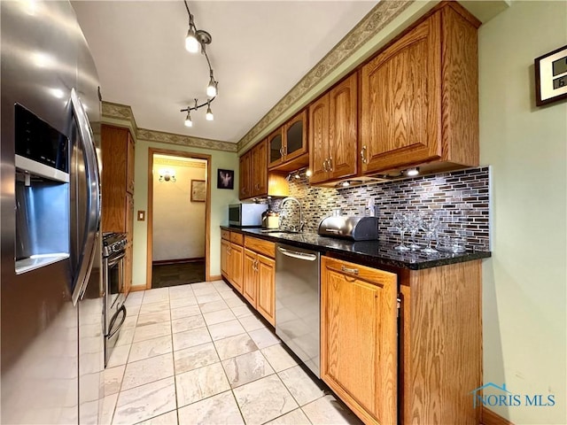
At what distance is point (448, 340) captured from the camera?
1.07m

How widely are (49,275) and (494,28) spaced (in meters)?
2.17

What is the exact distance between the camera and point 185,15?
143 centimetres

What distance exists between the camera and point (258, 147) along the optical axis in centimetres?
328

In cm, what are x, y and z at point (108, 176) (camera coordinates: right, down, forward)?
(-203, -42, 266)

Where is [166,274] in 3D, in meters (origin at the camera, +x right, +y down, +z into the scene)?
(-2.18, 1.14, 4.25)

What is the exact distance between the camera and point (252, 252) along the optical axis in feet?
8.13

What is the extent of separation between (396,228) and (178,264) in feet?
15.7

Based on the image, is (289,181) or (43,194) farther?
(289,181)

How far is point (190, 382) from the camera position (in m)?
1.48

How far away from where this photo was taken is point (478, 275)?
3.99 ft

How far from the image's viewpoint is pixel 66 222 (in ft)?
2.31

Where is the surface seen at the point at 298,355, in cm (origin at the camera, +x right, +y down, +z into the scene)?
(11, 103, 165)

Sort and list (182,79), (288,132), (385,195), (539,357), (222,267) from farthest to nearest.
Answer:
(222,267), (288,132), (182,79), (385,195), (539,357)

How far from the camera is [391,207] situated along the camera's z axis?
5.66 feet

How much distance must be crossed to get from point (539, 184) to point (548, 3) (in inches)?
32.2

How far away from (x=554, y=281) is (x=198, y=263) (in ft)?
17.5

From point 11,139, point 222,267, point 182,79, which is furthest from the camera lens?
point 222,267

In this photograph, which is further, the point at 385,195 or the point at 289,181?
the point at 289,181

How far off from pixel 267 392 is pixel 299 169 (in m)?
2.20

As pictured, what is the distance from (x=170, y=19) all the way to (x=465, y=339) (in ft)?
8.17

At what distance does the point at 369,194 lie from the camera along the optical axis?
191 centimetres

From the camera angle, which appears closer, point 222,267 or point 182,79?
point 182,79
